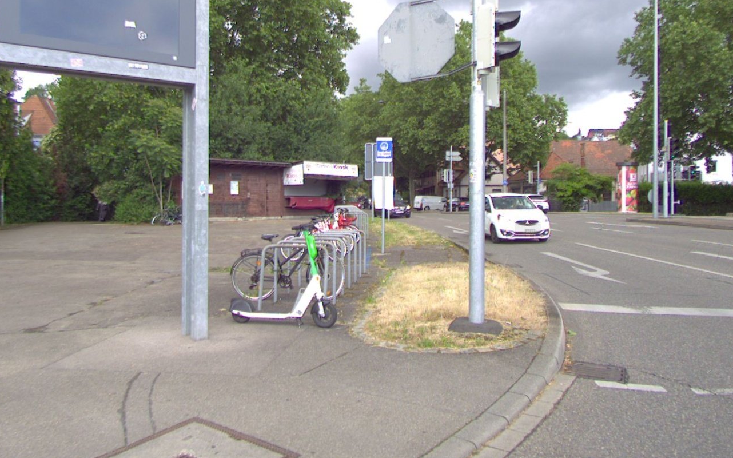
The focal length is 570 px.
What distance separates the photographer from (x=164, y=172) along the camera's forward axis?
2197cm

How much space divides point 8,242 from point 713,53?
4082cm

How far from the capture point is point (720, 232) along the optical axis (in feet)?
62.2

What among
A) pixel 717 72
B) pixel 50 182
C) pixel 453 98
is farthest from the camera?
pixel 453 98

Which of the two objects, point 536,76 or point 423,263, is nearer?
point 423,263

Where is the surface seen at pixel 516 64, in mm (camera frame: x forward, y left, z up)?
(58964, -15065, 16171)

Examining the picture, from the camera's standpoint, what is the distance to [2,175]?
82.0ft

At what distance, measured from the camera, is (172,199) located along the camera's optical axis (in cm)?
2422

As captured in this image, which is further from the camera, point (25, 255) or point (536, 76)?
point (536, 76)

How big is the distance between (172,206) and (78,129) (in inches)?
535

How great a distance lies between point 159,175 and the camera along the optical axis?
22.8 metres

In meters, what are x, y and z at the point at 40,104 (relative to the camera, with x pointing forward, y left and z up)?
(68.48, 42.14, 15.41)

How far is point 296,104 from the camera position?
1262 inches

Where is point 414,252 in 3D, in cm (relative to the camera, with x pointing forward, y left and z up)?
(1521, -121, -58)

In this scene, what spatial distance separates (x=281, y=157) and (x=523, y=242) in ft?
61.7

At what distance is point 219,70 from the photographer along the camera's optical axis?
3175 cm

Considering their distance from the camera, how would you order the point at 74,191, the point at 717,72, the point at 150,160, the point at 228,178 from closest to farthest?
the point at 150,160 → the point at 228,178 → the point at 74,191 → the point at 717,72

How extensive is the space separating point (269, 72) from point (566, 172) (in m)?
34.3

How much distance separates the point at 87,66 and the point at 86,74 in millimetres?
275

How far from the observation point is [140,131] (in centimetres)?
2280

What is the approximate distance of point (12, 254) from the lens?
44.9 ft

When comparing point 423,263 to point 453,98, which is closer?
point 423,263

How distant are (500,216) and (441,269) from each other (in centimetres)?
728
